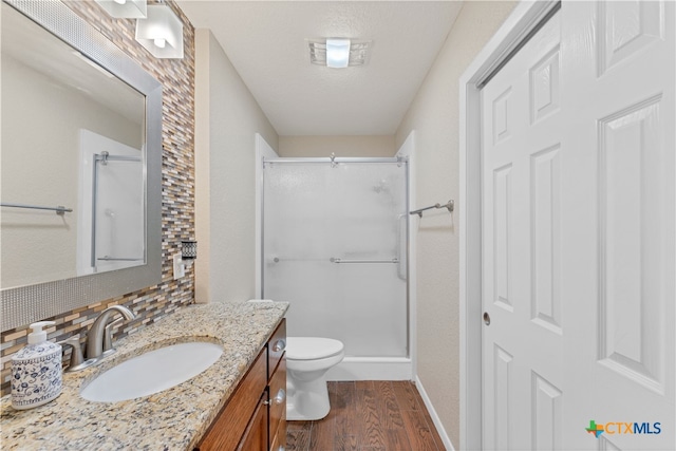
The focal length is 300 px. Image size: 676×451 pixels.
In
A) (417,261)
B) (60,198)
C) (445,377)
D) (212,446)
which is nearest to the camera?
(212,446)

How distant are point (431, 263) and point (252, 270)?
139 cm

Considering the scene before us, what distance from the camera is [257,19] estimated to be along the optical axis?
158 cm

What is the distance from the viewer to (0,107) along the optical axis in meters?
0.71

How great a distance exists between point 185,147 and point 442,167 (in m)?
1.42

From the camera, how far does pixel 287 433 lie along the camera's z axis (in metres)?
1.89

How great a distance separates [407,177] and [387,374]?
168 cm

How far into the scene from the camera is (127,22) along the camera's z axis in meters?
1.14

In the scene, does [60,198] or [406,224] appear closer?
[60,198]

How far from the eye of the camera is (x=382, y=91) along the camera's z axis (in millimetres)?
2396

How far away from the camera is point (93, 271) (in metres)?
0.96

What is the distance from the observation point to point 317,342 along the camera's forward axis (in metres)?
2.19

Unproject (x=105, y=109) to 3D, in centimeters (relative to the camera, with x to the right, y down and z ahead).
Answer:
(-79, -39, 103)

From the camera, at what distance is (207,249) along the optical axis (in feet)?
5.34

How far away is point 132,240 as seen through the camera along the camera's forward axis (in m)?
1.15

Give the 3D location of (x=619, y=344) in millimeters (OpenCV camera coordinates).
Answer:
(635, 269, 686)

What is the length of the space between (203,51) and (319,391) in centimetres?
220

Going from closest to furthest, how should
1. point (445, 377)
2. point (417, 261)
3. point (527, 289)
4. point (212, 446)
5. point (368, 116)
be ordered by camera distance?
point (212, 446)
point (527, 289)
point (445, 377)
point (417, 261)
point (368, 116)

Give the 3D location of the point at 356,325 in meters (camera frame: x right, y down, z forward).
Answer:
(0.16, 0.88, 2.68)

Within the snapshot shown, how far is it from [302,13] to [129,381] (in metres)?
1.72

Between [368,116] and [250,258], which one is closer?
[250,258]

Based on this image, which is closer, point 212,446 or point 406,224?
point 212,446

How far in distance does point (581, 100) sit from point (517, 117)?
0.35 meters
